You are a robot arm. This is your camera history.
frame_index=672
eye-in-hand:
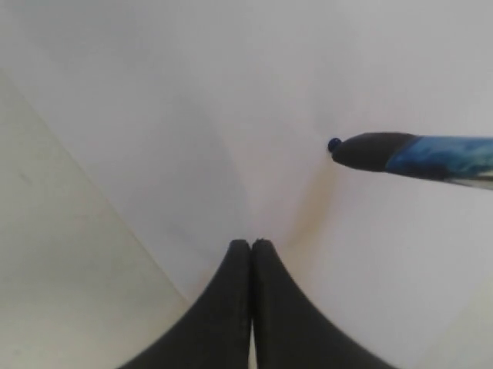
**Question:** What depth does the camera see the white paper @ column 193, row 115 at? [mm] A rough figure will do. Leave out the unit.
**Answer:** 122

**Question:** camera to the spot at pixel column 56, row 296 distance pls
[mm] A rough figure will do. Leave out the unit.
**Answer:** 111

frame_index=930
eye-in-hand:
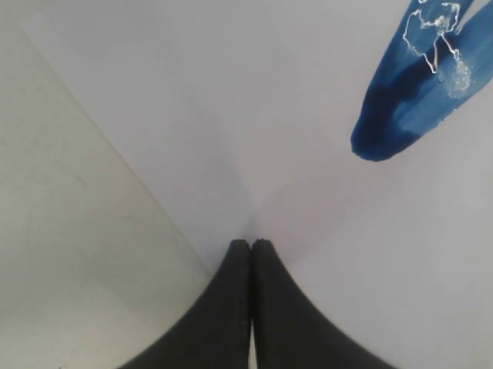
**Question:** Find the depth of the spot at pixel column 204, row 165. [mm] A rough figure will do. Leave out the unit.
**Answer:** 121

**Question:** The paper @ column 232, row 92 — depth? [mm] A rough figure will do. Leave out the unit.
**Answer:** 122

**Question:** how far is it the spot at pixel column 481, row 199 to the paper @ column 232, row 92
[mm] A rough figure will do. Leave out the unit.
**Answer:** 123

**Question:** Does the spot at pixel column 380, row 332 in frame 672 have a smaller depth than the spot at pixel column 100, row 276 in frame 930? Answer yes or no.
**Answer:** no

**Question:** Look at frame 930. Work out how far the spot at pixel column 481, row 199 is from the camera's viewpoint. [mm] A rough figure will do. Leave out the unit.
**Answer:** 168

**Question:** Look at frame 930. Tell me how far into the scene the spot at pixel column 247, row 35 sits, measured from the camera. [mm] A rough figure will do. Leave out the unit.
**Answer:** 122

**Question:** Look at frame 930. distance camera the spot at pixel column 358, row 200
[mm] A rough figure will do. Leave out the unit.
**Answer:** 144

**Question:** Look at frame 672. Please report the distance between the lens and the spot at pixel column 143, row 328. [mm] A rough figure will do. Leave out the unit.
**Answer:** 122

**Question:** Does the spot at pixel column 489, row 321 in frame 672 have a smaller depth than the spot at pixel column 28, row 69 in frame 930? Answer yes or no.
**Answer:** no

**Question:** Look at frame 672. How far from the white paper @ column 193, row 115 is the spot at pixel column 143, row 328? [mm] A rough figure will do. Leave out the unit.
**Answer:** 70

